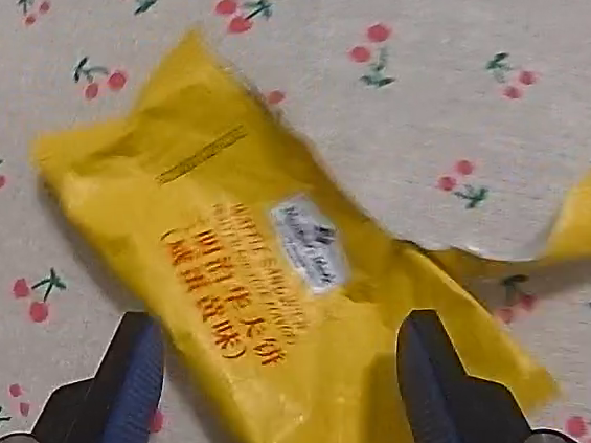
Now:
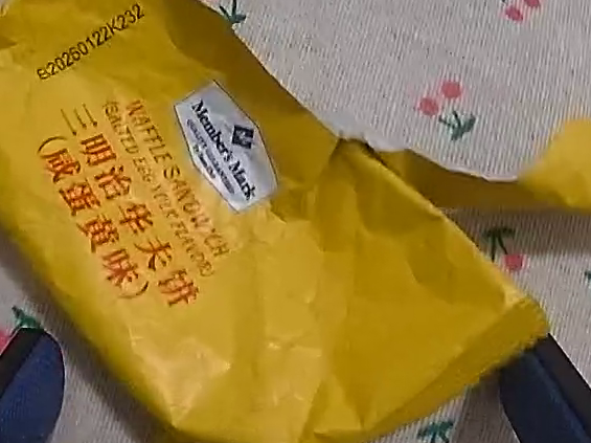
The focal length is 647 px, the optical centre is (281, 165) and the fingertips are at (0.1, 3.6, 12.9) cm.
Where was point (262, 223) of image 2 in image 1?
[336, 304]
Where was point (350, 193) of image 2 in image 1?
[406, 282]
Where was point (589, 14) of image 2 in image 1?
[578, 81]
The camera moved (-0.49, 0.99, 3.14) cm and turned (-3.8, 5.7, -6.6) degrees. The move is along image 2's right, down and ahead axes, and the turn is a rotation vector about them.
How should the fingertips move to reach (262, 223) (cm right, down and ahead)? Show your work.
In image 1: (336, 304)
Lens distortion: too large to triangulate
Depth by eye ≈ 11.1 cm
Right of the camera = (x − centre x) × depth / focal length = (262 − 281) × 11.1 / 647 = -0.3 cm
Down from the camera = (y − centre y) × depth / focal length = (223 − 165) × 11.1 / 647 = 1.0 cm
Offset = (right, down, depth) − fingertips = (-0.3, 1.0, 11.1) − (0.1, 3.6, 12.9) = (-0.4, -2.6, -1.8) cm
Between the fingers? no
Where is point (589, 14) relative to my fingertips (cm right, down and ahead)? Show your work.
In image 1: (578, 81)
Lens distortion: large, but it mostly cancels out here
With the camera's turn undone = (578, 81) rotated by (3.8, -5.7, 6.6) degrees = (515, 71)
Disparity in x = 515 − 589 = -74 px
Pixels from centre = 515 − 281 = 234 px
Depth = (focal length × move right − pixels from centre × move ahead) / disparity = (647 × (-0.49) − 234 × 3.14) / (-74) = (-317.03 − 734.76) / (-74) = -1051.79 / (-74) = 14.2 cm
Right of the camera ≈ 7.5 cm
Down from the camera ≈ -3.7 cm
Offset = (right, down, depth) − fingertips = (7.5, -3.7, 14.2) − (0.1, 3.6, 12.9) = (7.4, -7.3, 1.3) cm
Between the fingers? no
